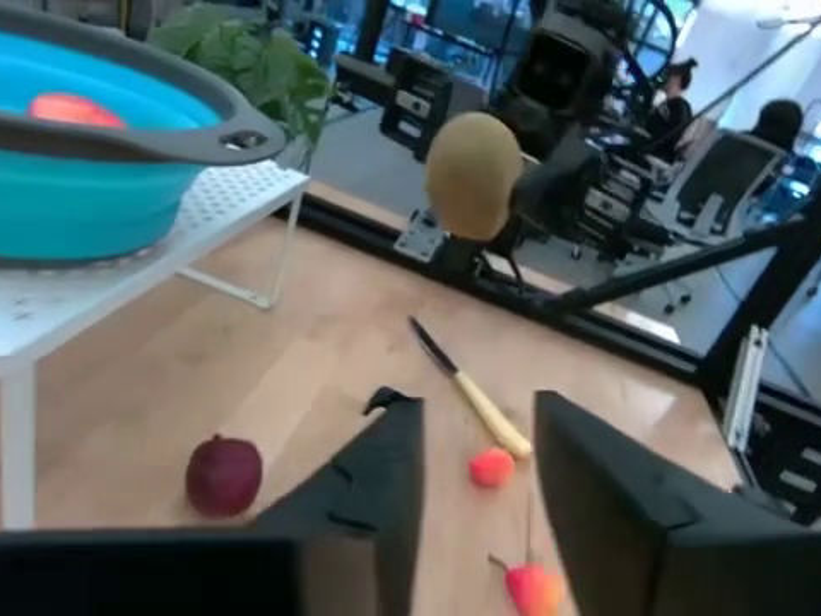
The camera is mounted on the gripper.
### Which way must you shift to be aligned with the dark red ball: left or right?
left

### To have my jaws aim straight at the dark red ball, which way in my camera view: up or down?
down

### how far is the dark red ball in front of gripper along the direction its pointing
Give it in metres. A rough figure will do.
roughly 0.18 m

